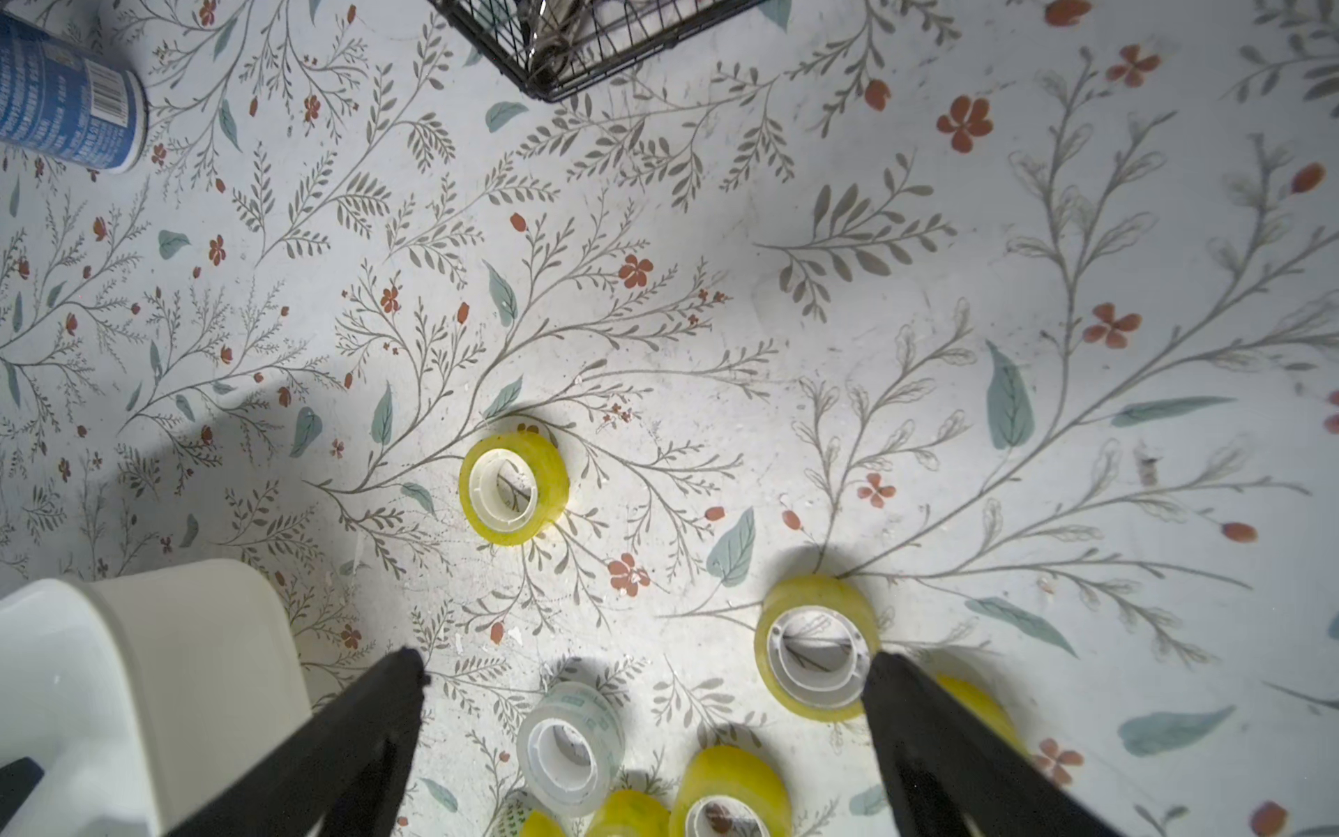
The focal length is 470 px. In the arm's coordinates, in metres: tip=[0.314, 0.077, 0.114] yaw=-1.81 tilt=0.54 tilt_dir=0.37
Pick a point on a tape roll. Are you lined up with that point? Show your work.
Tape roll: at (509, 489)
Going straight down, the gripper lands at: (736, 533)
Error right in the picture ≈ -0.112 m
Error up in the picture ≈ 0.010 m
Picture right, in the arm's axes = (cos(yaw), sin(yaw)) = (cos(-1.81), sin(-1.81)) = (-0.237, -0.972)
Picture up, in the arm's axes = (-sin(yaw), cos(yaw)) = (0.972, -0.237)
Move = error right × picture right + error up × picture up = -0.112 × (-0.237, -0.972) + 0.010 × (0.972, -0.237) = (0.036, 0.106) m
Target = tip + move = (0.314, 0.077) + (0.036, 0.106) = (0.350, 0.183) m
Length of the move = √(0.036² + 0.106²) = 0.112 m
Lined up (within 0.02 m)? 0.112 ≥ 0.02, so no
